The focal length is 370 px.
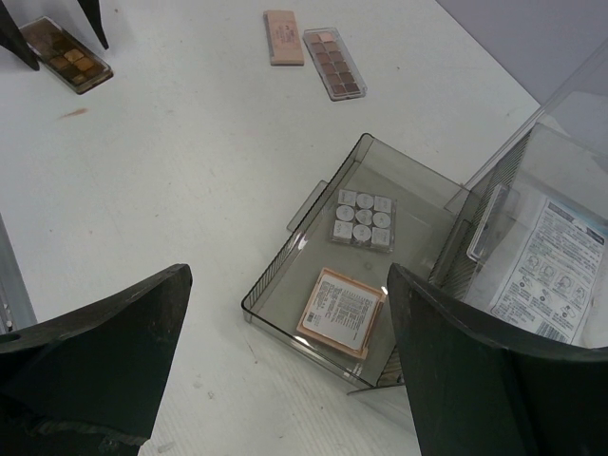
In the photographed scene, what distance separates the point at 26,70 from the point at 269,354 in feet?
1.478

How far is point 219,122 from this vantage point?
1.504ft

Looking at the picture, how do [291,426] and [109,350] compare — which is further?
[291,426]

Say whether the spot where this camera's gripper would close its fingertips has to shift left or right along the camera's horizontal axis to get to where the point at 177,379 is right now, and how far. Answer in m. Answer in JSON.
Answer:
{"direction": "left", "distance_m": 0.107}

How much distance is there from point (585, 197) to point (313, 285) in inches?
9.62

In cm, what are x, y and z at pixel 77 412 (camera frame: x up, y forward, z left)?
(-3.7, 7.7, 4.7)

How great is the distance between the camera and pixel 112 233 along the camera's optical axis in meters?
0.379

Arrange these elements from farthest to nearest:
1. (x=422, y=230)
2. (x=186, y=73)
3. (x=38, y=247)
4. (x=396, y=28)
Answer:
(x=396, y=28) > (x=186, y=73) > (x=422, y=230) > (x=38, y=247)

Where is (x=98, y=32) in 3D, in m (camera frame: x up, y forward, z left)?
(0.245, 0.448, 0.251)

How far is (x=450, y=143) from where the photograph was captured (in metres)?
0.499

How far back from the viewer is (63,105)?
43.6cm

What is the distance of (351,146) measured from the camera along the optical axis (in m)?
0.472

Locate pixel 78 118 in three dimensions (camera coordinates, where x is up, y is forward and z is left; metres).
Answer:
(0.136, 0.433, 0.265)

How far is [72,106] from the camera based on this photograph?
43.8cm

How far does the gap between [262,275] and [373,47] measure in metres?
0.410

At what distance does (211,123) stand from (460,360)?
0.433 meters

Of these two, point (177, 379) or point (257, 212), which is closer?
point (177, 379)

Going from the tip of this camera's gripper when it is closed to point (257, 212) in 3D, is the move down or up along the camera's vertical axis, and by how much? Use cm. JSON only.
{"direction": "up", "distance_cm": 4.0}

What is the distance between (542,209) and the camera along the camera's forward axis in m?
0.272

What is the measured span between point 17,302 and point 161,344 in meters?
0.314

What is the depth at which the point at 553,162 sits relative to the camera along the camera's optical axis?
0.291 m

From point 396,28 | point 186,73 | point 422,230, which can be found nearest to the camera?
point 422,230

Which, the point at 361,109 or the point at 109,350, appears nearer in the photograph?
the point at 109,350

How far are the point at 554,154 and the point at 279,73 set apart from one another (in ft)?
1.159

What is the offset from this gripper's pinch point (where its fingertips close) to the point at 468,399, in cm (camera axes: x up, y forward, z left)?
(-1.9, -7.0, -4.2)

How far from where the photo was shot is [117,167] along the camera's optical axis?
412 mm

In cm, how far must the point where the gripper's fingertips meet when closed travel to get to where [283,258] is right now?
24.4
